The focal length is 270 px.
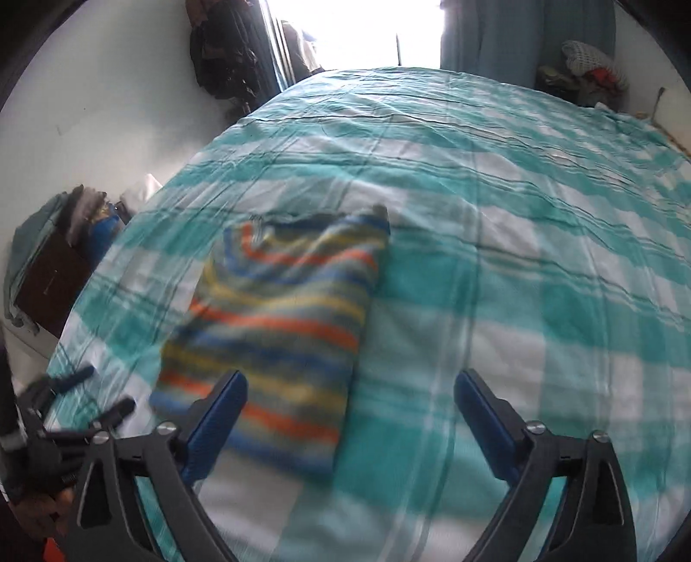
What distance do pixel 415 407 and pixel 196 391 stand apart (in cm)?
18.6

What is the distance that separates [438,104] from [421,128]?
22.1 centimetres

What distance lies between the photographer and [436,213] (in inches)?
11.73

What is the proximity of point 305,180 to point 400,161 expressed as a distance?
15.1cm

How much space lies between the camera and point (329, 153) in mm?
411

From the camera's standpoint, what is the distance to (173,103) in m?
1.262

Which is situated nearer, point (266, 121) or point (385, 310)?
point (385, 310)

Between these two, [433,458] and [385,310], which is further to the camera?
[385,310]

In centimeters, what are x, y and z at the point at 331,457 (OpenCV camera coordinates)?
(-1.3, 11.5, 16.7)

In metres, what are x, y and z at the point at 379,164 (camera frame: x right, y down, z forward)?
(0.046, -0.206, 0.374)

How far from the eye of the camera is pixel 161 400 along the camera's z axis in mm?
194

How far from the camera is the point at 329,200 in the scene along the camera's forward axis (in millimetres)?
325

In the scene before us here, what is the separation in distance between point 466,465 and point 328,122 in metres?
0.644

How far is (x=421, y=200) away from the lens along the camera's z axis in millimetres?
314

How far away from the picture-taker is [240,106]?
1.710 m

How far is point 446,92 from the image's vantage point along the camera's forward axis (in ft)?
2.081

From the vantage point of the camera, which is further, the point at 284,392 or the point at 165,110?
the point at 165,110

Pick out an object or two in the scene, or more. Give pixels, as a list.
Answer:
- bright doorway (360,32)
